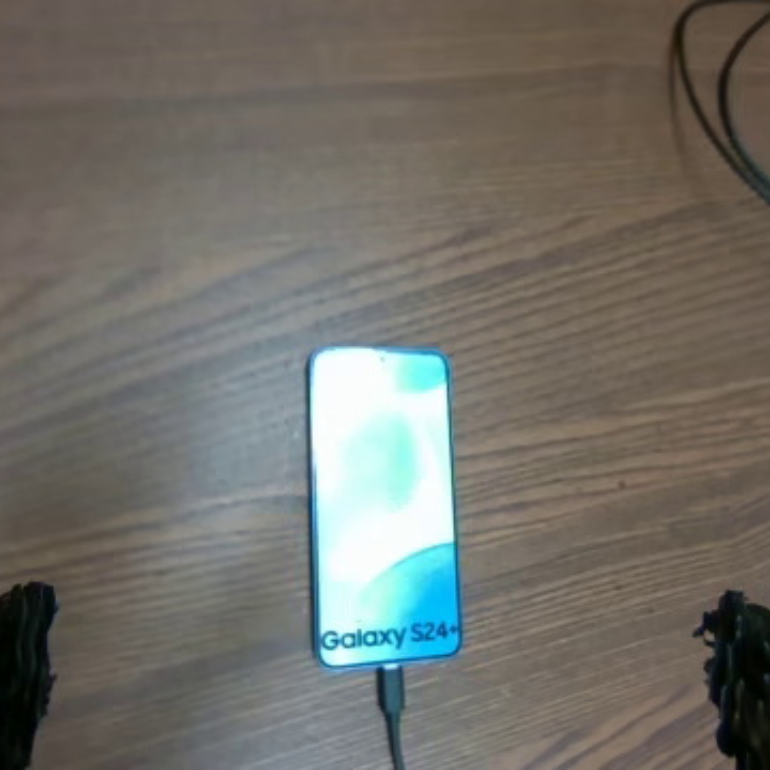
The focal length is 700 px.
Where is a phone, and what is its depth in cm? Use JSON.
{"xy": [383, 516], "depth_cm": 35.1}
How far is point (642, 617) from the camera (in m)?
0.39
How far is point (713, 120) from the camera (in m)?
0.47
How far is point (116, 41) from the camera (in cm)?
35.9
